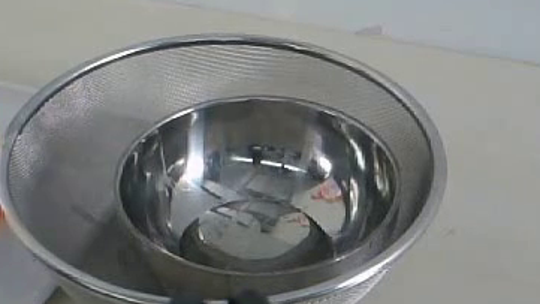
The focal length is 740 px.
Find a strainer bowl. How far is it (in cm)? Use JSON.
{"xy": [72, 140], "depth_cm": 41.0}
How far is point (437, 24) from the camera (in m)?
0.61
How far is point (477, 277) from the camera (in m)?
0.41
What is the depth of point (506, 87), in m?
0.58
